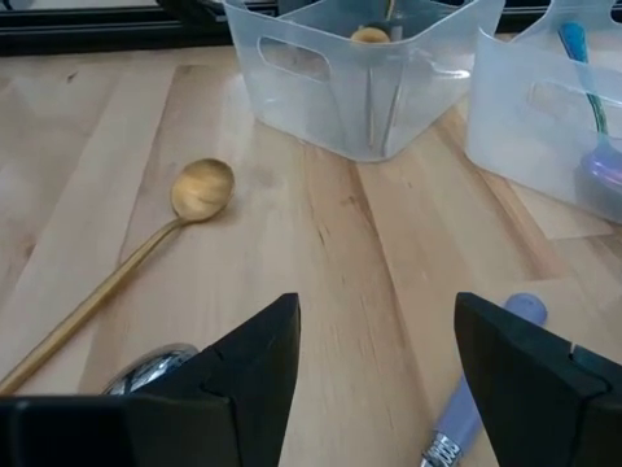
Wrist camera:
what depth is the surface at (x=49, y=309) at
20.5 centimetres
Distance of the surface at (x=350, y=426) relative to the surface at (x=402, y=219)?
12.0 centimetres
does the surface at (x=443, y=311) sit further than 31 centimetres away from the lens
Nope
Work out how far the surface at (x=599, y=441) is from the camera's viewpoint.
5.4 centimetres
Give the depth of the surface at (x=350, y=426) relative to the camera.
15.8 centimetres
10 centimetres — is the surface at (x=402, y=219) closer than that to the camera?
Nope
